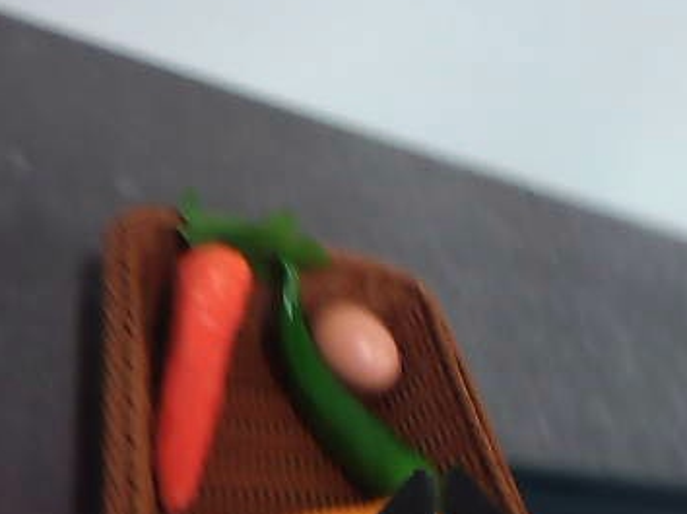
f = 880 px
camera-nearest of the green pepper at (332,398) and the basket at (136,456): the basket
the carrot at (196,367) - width: 3 centimetres
the carrot at (196,367) / the small pinkish ball at (358,344) distance: 10 centimetres
the green pepper at (332,398) → the basket at (136,456) length: 14 centimetres
farther object (the carrot at (196,367) | the small pinkish ball at (358,344)): the small pinkish ball
